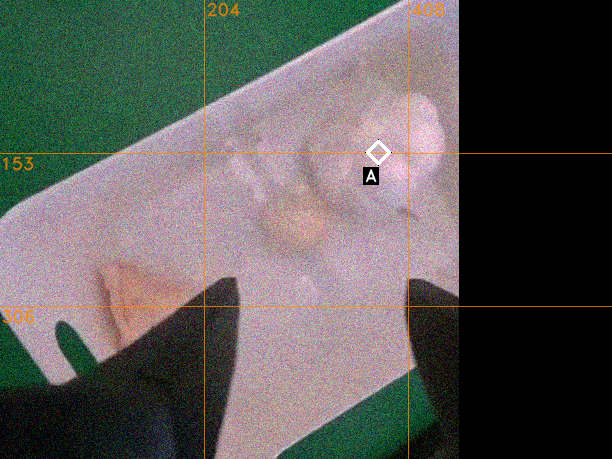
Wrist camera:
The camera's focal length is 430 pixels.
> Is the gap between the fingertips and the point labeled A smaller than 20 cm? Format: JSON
{"value": true}
